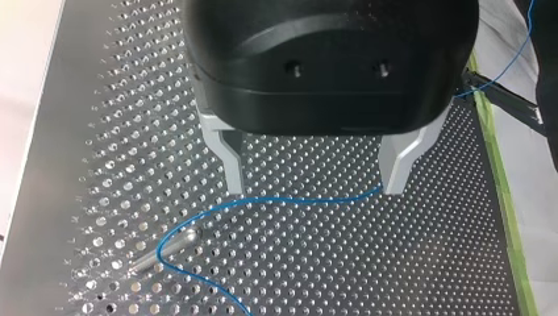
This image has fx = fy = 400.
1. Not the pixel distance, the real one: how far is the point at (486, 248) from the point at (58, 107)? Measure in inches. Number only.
27.7
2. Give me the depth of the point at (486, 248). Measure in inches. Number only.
28.5
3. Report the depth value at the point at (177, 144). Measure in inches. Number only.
18.2
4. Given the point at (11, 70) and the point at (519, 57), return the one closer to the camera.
point at (11, 70)
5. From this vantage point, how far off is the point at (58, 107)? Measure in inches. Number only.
15.9
